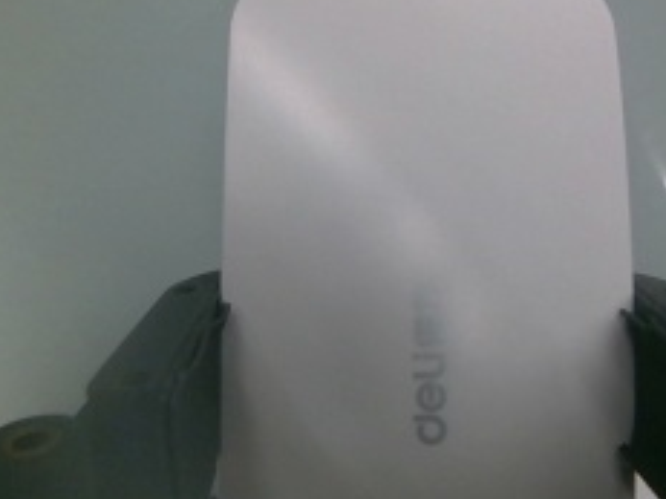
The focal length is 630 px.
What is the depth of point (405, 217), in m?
0.09
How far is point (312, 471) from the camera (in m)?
0.09
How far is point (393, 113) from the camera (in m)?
0.09
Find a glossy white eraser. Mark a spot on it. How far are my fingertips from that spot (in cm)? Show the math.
Where the fingertips would meet: pixel (414, 313), depth ~ 11.2 cm
Glossy white eraser: pixel (428, 269), depth ~ 8.7 cm
Ahead = object depth - fingertip depth = 8.7 - 11.2 = -2.5 cm
Right of the fingertips ~ 0.0 cm
Down from the fingertips ~ -0.7 cm
Straight-line distance = sqrt(ahead**2 + right**2 + down**2) = sqrt((-2.5)**2 + 0.0**2 + (-0.7)**2) = 2.6 cm
